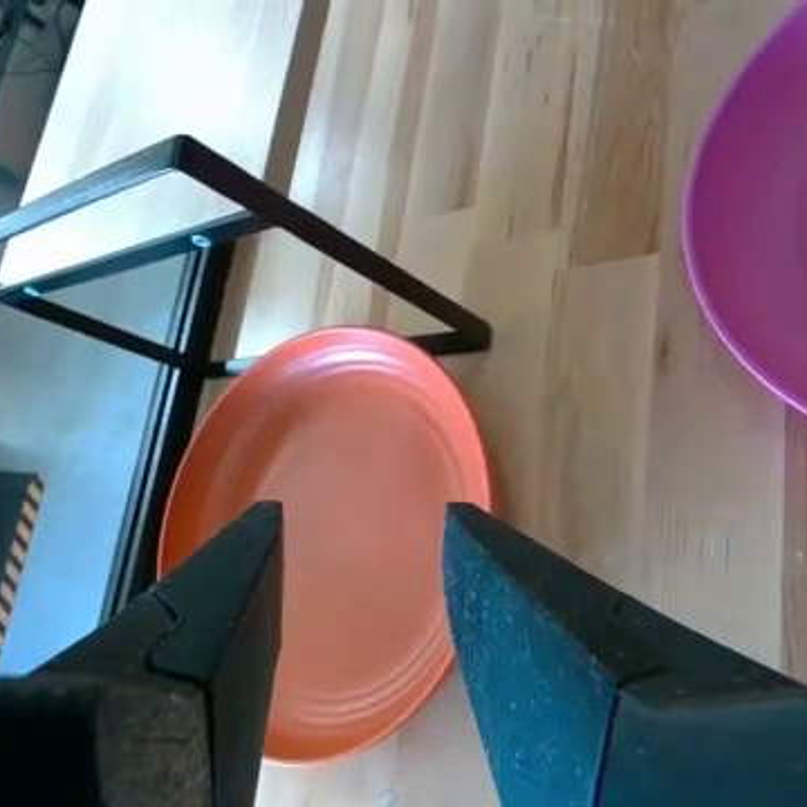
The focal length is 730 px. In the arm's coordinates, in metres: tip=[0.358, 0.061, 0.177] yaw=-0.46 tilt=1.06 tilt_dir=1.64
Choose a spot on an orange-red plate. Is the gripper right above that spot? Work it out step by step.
Orange-red plate: pixel (323, 539)
Spot straight below the gripper: (730, 673)
Gap right in the picture ≈ -0.162 m
Gap up in the picture ≈ 0.079 m
Picture right, in the arm's axes = (cos(yaw), sin(yaw)) = (cos(-0.46), sin(-0.46)) = (0.896, -0.444)
Picture up, in the arm's axes = (-sin(yaw), cos(yaw)) = (0.444, 0.896)
Move = gap right · picture right + gap up · picture up = -0.162 · (0.896, -0.444) + 0.079 · (0.444, 0.896) = (-0.110, 0.143) m
Target = tip + move = (0.358, 0.061) + (-0.110, 0.143) = (0.248, 0.204) m
Length of the move = √((-0.110)² + 0.143²) = 0.180 m
Lined up (within 0.02 m)? 0.180 ≥ 0.02, so no
